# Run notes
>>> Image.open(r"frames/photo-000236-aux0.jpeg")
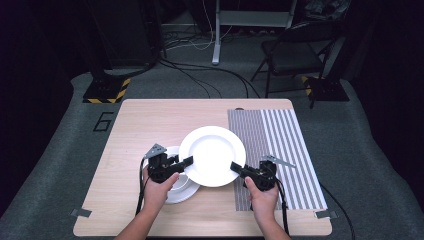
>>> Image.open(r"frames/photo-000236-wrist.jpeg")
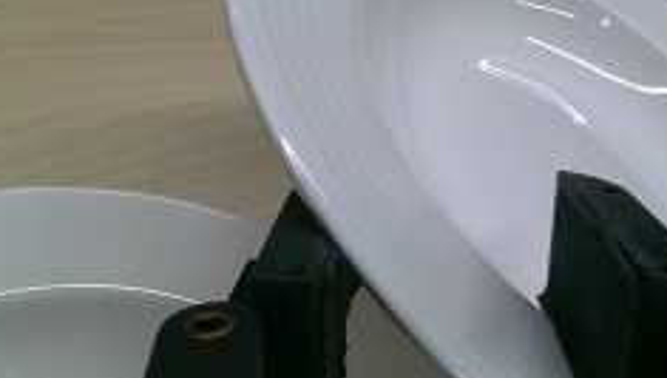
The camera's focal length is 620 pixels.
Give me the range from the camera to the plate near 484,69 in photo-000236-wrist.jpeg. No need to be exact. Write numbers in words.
Eighteen centimetres
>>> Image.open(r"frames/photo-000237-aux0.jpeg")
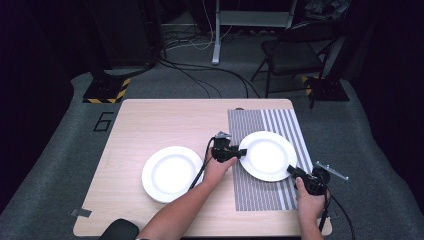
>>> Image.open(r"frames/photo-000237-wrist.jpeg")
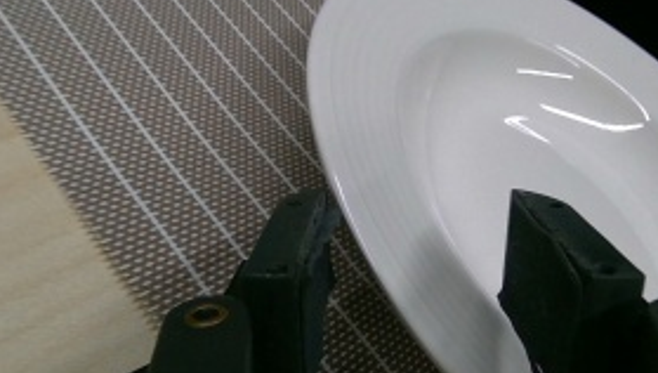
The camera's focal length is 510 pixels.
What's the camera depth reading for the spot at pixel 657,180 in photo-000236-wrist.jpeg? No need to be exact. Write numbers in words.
Nineteen centimetres
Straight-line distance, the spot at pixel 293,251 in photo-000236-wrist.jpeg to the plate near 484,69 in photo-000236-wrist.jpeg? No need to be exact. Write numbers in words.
Twelve centimetres
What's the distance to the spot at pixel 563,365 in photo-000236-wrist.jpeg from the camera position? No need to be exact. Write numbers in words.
Nine centimetres
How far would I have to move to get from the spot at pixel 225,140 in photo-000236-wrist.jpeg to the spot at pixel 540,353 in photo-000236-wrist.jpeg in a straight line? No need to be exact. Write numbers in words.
Twenty-one centimetres
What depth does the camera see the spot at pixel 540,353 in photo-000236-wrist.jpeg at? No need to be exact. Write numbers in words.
Nine centimetres
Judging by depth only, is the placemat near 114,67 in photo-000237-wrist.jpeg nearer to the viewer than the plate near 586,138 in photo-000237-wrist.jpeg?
Yes
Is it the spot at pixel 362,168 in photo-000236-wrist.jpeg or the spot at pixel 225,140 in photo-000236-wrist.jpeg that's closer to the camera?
The spot at pixel 362,168 in photo-000236-wrist.jpeg
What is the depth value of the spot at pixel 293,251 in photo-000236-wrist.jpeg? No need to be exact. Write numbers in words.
Eight centimetres
